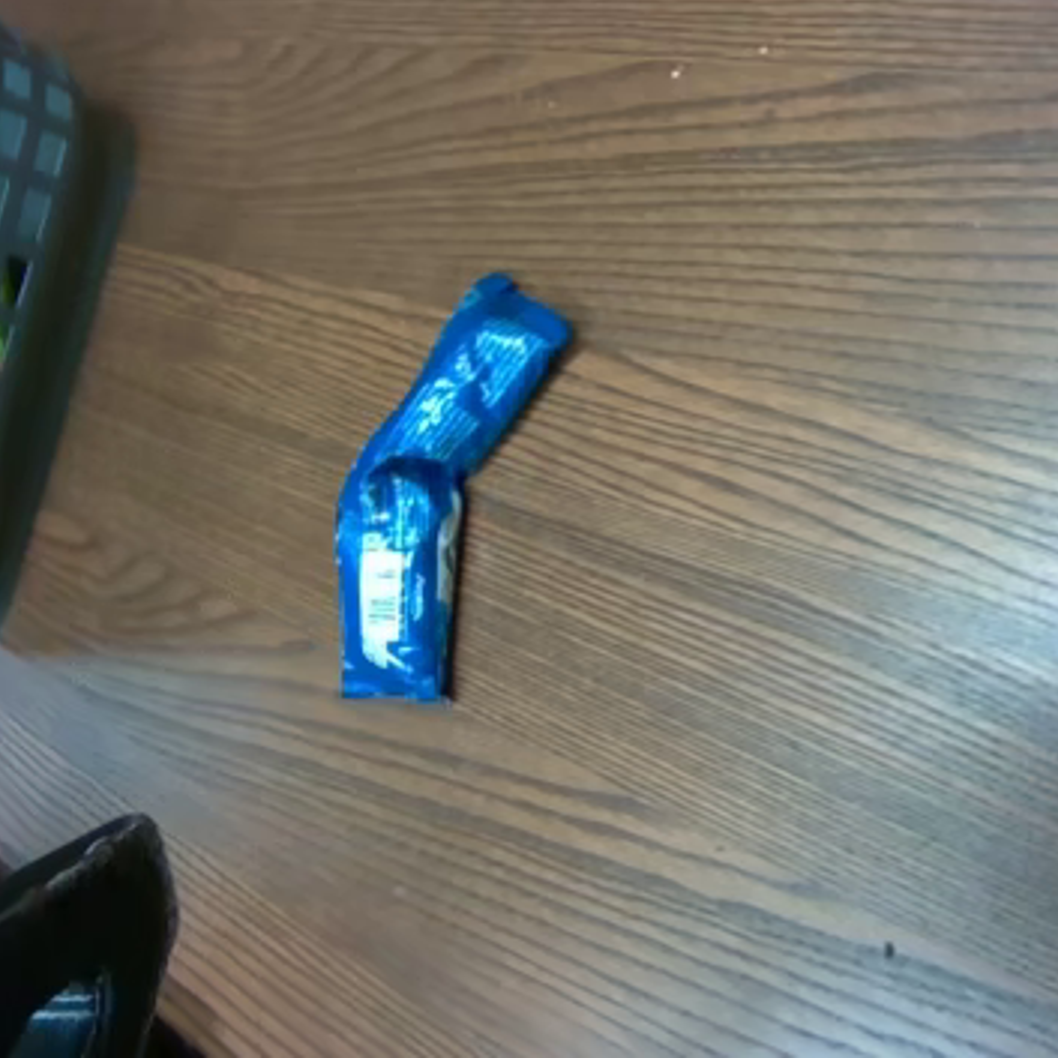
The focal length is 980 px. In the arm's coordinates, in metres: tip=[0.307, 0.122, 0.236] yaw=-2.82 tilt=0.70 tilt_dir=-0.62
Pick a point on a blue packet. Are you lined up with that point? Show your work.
Blue packet: at (502, 340)
Spot straight below the gripper: (979, 708)
Offset right in the image ≈ -0.174 m
Offset up in the image ≈ 0.140 m
Image right, in the arm's axes = (cos(yaw), sin(yaw)) = (cos(-2.82), sin(-2.82)) = (-0.949, -0.316)
Image up, in the arm's axes = (-sin(yaw), cos(yaw)) = (0.316, -0.949)
Move = offset right · image right + offset up · image up = -0.174 · (-0.949, -0.316) + 0.140 · (0.316, -0.949) = (0.209, -0.078) m
Goal = tip + move = (0.307, 0.122) + (0.209, -0.078) = (0.516, 0.044) m
Length of the move = √(0.209² + (-0.078)²) = 0.223 m
Lined up (within 0.02 m)? 0.223 ≥ 0.02, so no
